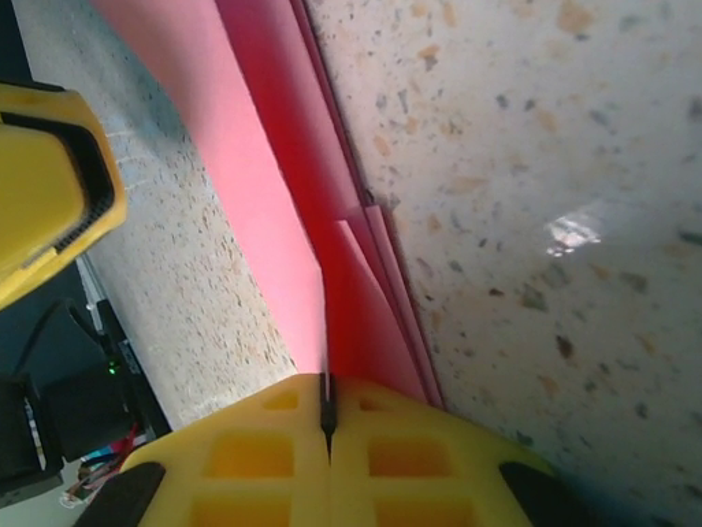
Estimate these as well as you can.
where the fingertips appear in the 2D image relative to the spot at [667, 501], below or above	above
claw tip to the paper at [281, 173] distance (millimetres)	41
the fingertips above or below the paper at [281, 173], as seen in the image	below
